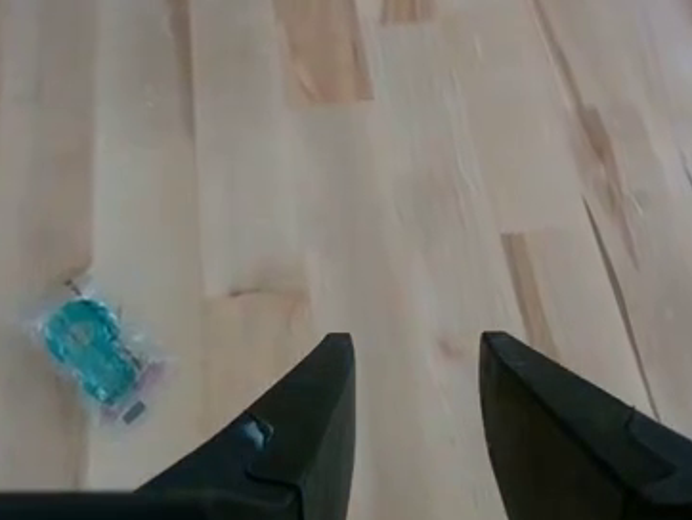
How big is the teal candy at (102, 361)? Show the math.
Physical size ≈ 4.4 cm
Edge pixels: (61, 306), (128, 395)
Size in the image = √((128 - 61)² + (395 - 306)²) = 111 px
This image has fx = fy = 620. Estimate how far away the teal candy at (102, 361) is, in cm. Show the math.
Depth = focal length · physical size / size in the image = 620 · 4.4 / 111 = 24.6 cm
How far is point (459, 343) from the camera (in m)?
0.258
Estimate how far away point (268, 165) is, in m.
0.288
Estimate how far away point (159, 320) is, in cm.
25.5
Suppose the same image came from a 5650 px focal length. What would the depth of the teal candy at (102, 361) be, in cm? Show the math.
Depth = focal length · physical size / size in the image = 5650 · 4.4 / 111 = 224.0 cm
